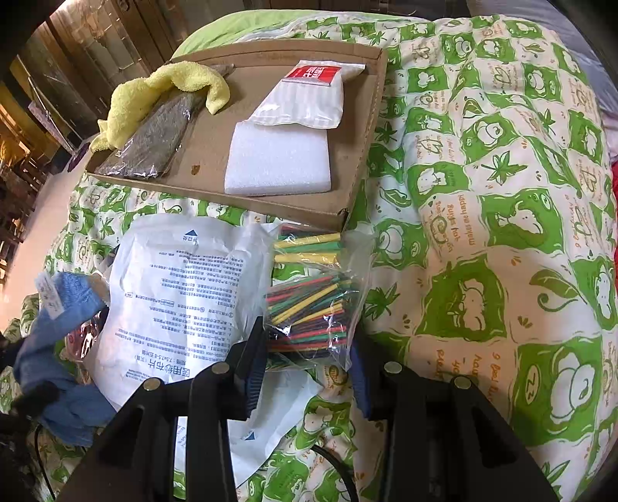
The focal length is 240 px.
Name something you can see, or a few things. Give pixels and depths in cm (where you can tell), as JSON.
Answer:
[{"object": "yellow cloth", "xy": [162, 85], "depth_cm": 16.5}, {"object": "red-labelled pouch", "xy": [309, 100], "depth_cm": 14.6}, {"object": "grey packet", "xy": [155, 139], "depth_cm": 17.7}, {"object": "cardboard tray", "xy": [359, 162]}, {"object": "white printed pouch", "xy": [185, 286], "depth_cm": 12.2}]

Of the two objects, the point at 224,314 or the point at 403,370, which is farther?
the point at 224,314

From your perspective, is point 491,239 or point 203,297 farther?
point 203,297

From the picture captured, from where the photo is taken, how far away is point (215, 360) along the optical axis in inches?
4.31

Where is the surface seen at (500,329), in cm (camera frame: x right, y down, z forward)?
(7.0, 2.5, 6.1)

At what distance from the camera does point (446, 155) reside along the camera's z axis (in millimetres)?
126

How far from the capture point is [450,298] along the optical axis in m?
0.088

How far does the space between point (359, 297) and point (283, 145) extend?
0.394 feet

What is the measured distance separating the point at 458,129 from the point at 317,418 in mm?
213

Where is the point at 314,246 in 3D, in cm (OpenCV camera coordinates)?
(0.5, -0.8, 13.3)

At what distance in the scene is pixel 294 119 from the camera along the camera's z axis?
0.148 m

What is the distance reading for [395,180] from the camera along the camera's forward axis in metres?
0.162

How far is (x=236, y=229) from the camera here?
0.505 ft

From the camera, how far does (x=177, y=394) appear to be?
0.065 metres

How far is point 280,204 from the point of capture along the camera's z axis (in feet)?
0.430

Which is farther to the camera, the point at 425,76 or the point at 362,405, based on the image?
the point at 425,76

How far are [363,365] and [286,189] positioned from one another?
0.397 ft

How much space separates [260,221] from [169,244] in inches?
2.50
